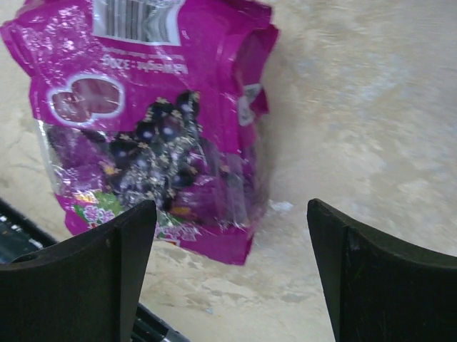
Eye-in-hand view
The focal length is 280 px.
- does the gripper need to shift right to line up with the packet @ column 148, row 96
True or false?
= False.
- At what distance from the camera does the packet appear (cm)? Leave out the unit.
= 13.9
